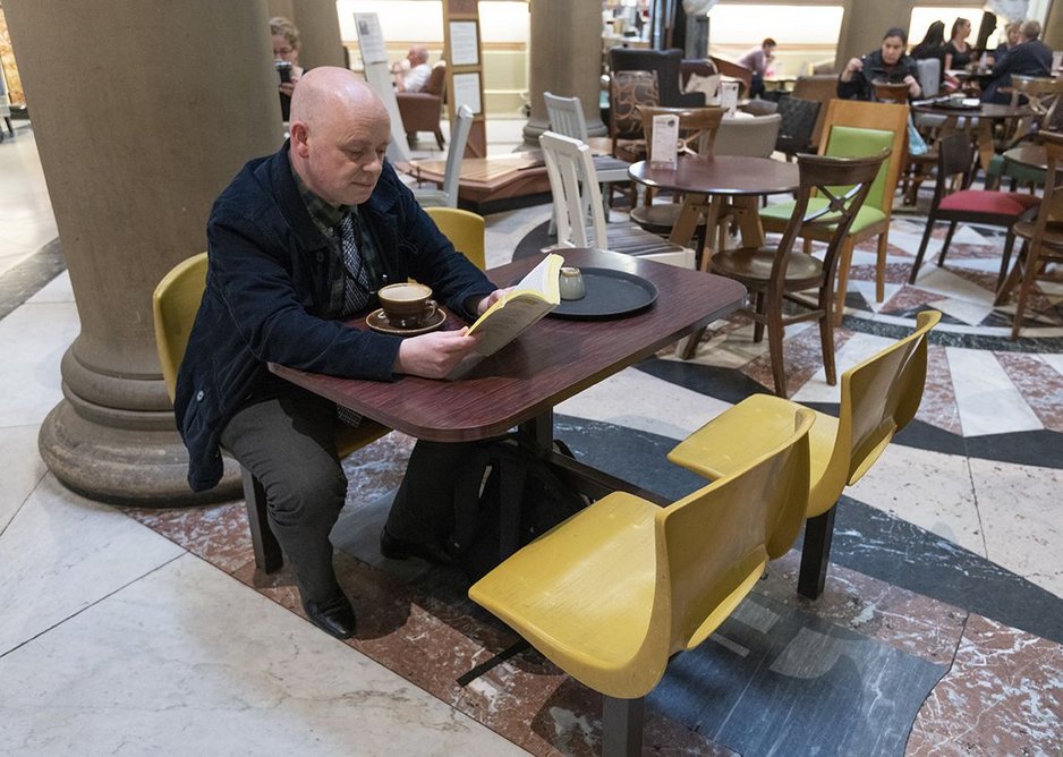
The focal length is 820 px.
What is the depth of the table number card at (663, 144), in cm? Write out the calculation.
Endpoints: (666, 113), (663, 167)
True span: about 26.0 cm
Span in the image = sqrt((666 - 663)^2 + (167 - 113)^2) = 54 px
Depth = focal length * true span / span in the image = 820 * 26.0 / 54 = 394.8 cm
